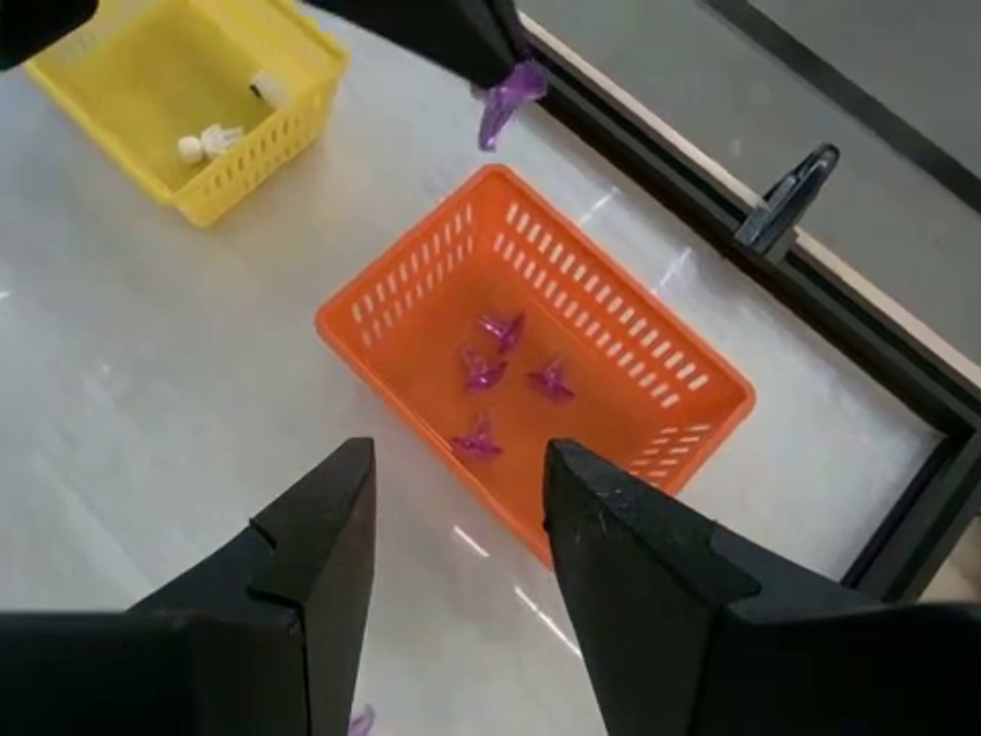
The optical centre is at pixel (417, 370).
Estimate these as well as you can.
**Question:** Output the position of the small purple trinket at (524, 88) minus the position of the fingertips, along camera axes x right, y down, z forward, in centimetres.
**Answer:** [1.8, -9.1, 6.5]

